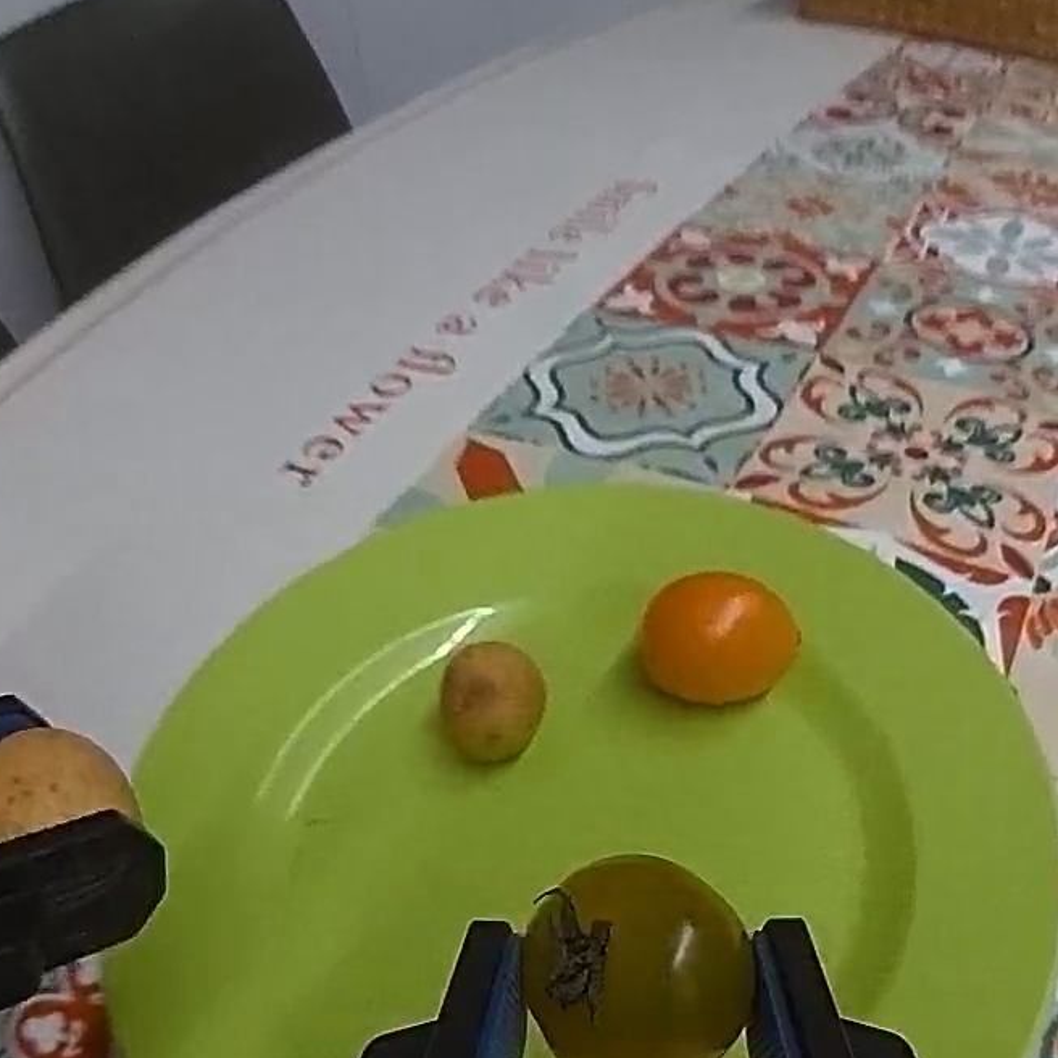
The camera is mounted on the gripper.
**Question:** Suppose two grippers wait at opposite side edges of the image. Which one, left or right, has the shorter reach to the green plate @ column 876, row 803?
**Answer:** right

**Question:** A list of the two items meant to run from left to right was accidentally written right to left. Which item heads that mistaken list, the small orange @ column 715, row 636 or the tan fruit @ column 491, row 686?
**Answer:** the small orange

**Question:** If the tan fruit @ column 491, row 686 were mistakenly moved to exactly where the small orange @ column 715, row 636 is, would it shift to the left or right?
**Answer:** right

